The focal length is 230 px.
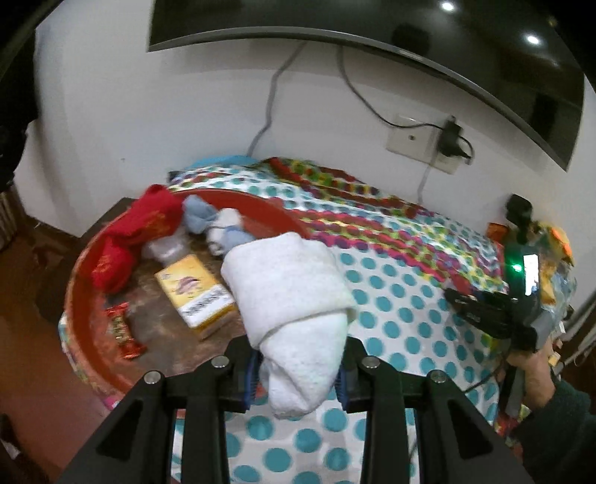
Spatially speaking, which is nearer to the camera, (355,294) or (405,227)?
(355,294)

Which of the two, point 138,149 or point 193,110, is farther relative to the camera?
point 138,149

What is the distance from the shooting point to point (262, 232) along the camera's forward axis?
1.102ft

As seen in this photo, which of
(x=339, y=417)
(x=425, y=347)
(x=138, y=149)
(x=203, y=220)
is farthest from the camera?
(x=138, y=149)

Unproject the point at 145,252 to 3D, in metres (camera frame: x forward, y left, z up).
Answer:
(0.251, 0.192, 0.006)

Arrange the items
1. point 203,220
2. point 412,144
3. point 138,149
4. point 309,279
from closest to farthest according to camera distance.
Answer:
point 309,279 < point 203,220 < point 412,144 < point 138,149

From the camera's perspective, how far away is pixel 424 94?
0.997 feet

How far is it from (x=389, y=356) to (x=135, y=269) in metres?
0.33

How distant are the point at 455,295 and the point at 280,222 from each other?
276mm

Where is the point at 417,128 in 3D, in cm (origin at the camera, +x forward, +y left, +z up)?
(35.3, -24.4, 25.6)

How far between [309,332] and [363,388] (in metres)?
0.03

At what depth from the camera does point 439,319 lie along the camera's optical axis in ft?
0.86

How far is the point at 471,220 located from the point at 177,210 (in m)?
0.63

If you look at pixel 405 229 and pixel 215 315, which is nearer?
pixel 215 315

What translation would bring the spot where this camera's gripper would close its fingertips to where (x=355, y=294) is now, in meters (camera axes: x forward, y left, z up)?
(0.148, -0.077, -0.012)

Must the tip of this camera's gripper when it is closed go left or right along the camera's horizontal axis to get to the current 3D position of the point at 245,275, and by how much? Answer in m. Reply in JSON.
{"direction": "left", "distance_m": 0.020}

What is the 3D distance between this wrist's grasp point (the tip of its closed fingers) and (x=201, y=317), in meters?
0.11

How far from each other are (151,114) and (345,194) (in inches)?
20.94

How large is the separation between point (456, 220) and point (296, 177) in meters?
0.41

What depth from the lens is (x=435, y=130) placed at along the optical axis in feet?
1.13

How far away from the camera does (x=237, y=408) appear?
2.46 inches

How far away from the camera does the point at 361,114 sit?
14.56 inches

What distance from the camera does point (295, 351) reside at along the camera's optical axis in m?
0.07

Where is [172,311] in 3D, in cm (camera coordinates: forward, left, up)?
(22.3, 13.5, -6.0)

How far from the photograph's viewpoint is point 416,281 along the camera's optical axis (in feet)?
1.02

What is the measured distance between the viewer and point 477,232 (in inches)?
18.02

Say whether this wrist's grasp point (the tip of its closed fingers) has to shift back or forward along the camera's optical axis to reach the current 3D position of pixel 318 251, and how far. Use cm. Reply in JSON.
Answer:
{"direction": "back", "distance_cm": 2.6}
